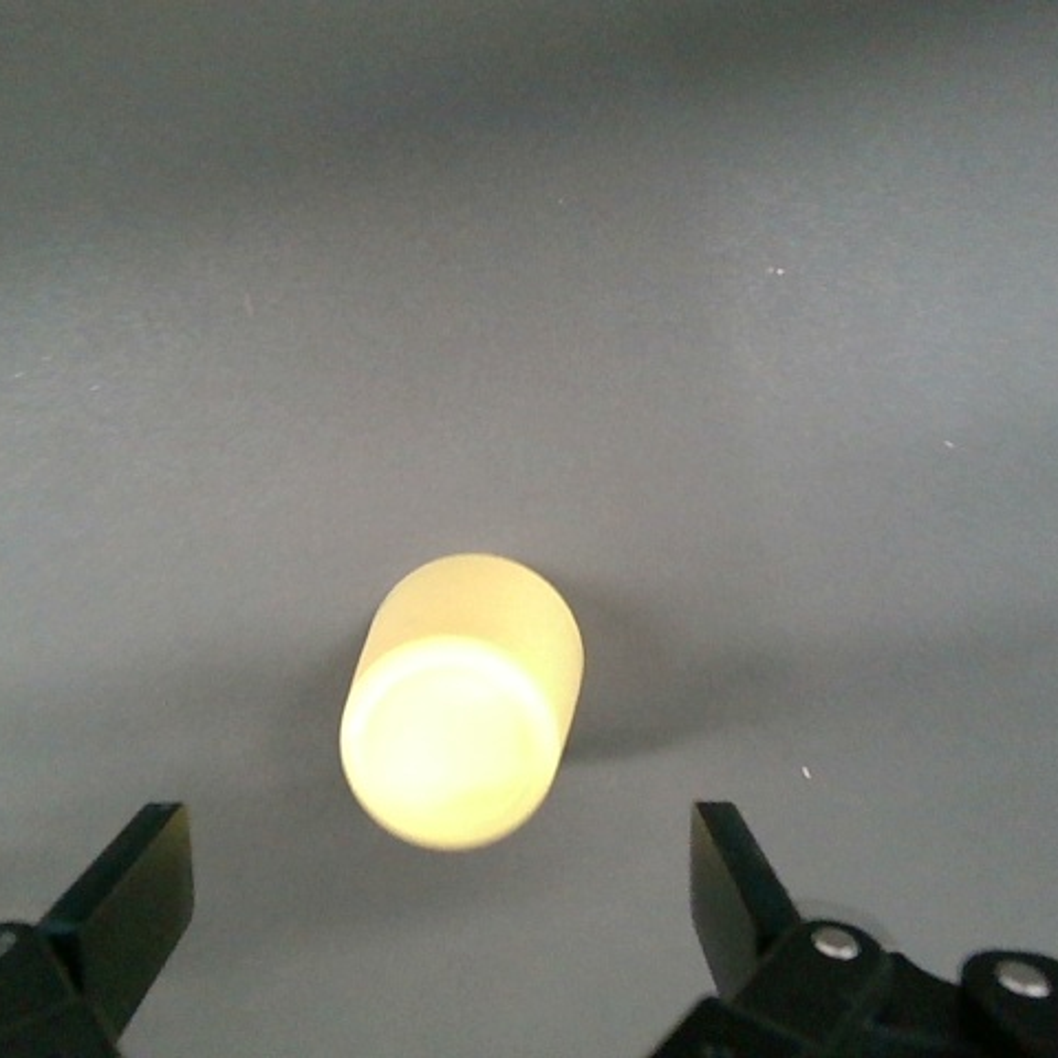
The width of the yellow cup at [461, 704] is 2 in.
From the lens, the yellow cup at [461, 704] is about 8 in away.
